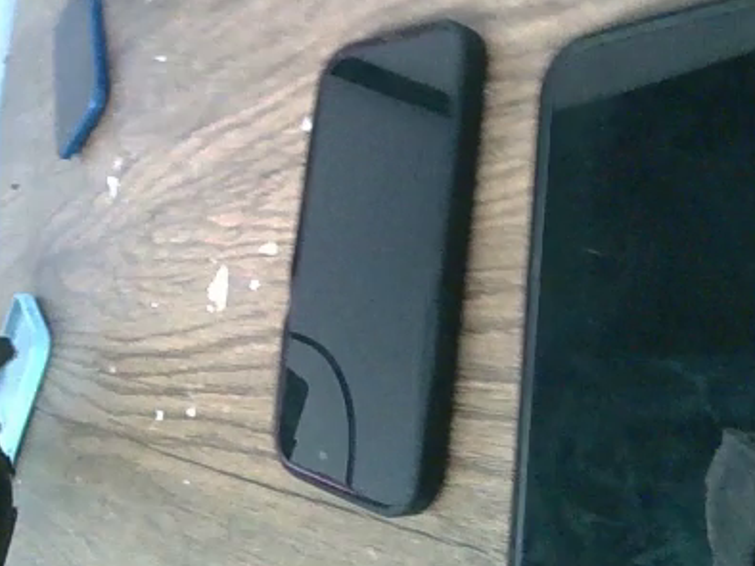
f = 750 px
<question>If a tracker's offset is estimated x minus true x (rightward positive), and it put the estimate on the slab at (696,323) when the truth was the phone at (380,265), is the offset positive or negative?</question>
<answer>positive</answer>
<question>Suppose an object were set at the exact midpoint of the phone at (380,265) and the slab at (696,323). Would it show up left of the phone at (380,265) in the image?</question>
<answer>no</answer>
